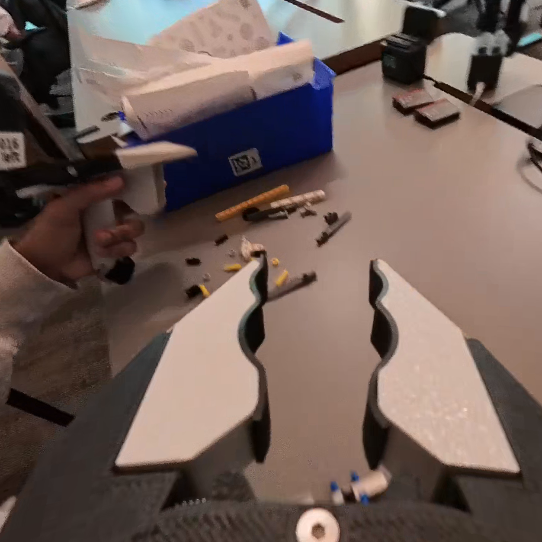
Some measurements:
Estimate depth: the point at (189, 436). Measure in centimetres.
6.8 cm.
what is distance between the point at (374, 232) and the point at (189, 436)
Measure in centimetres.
36.1 cm.
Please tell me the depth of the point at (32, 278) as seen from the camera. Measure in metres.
0.355 m.
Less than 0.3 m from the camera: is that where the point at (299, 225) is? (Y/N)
N.
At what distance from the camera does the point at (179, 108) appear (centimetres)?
43.7 cm.
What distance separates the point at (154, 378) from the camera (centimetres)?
8.2 cm.
